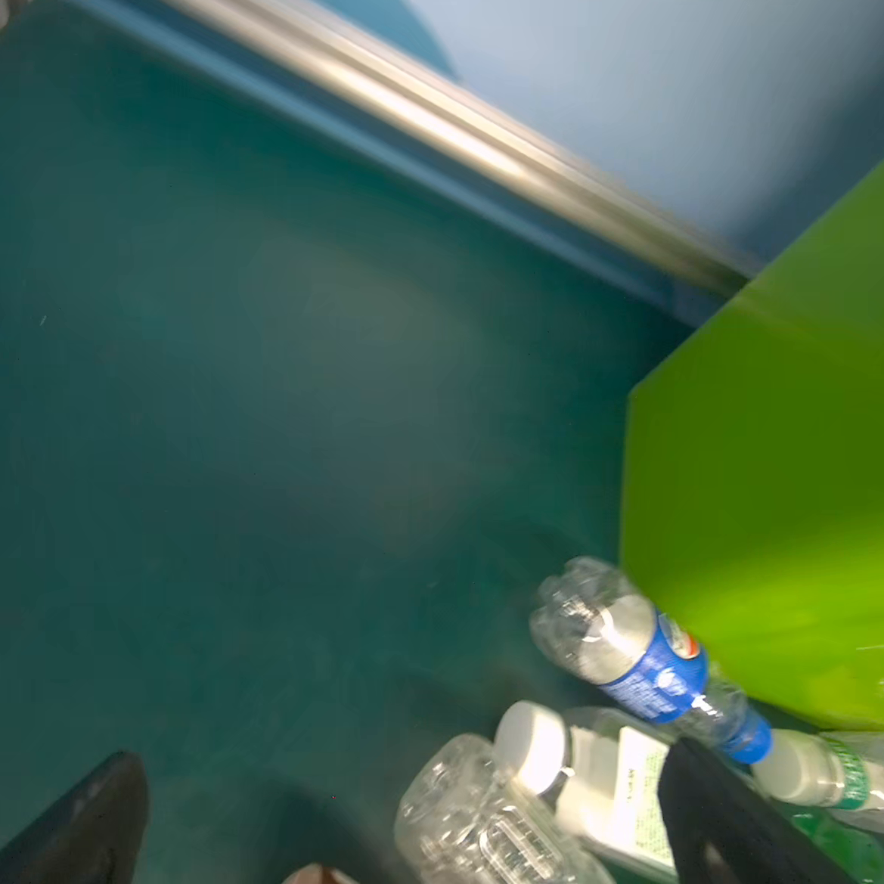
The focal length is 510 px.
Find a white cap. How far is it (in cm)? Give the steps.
Pixel: (531, 728)
Endpoints: (497, 727), (564, 763)
Size in pixels = sqrt((564 - 497)^2 + (763 - 727)^2) = 76 px
Actual size: about 3.8 cm
Distance from the camera = focal length * actual size / size in pixels = 510 * 3.8 / 76 = 25.5 cm
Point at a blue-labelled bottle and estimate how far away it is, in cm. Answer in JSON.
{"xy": [602, 631], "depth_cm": 27.9}
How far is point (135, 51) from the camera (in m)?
0.394
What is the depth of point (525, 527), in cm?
35.1
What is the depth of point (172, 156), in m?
0.368
